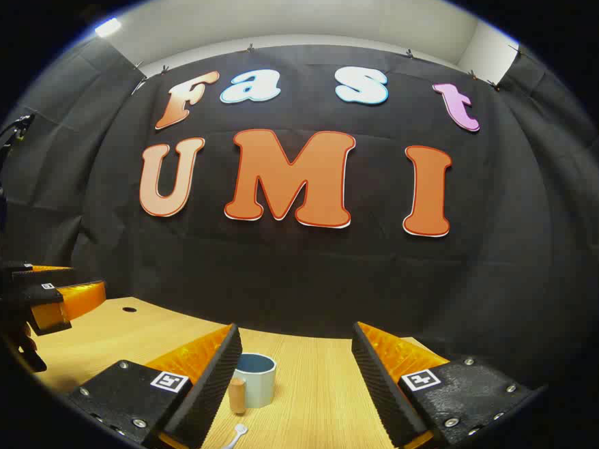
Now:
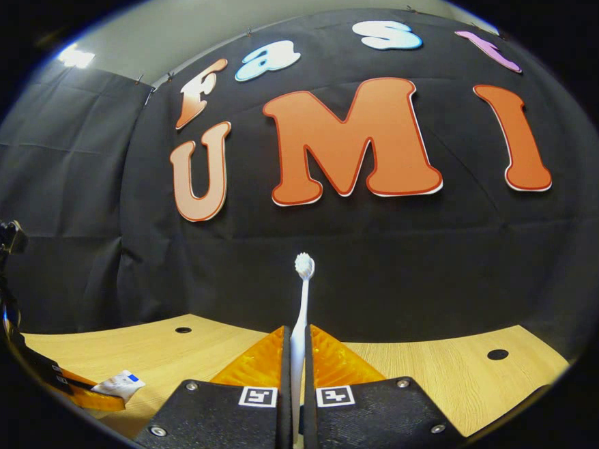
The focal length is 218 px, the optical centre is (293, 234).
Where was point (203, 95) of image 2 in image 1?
[188, 104]
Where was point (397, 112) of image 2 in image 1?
[332, 163]
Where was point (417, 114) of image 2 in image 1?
[348, 167]
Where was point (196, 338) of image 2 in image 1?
[139, 318]
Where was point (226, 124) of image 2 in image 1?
[201, 140]
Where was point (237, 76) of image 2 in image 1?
[222, 96]
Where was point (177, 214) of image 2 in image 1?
[138, 206]
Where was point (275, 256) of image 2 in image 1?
[217, 256]
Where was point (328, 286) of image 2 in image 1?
[253, 286]
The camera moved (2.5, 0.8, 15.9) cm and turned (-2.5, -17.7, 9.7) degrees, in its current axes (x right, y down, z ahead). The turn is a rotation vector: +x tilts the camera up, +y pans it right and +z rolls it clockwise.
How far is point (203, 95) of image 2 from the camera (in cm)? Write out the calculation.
Same point in image 1: (188, 104)
Lens distortion: too large to triangulate
Depth by eye ≈ 60.6 cm
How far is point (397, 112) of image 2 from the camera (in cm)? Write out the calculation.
Same point in image 1: (332, 163)
Lens distortion: too large to triangulate
Depth by eye ≈ 35.2 cm
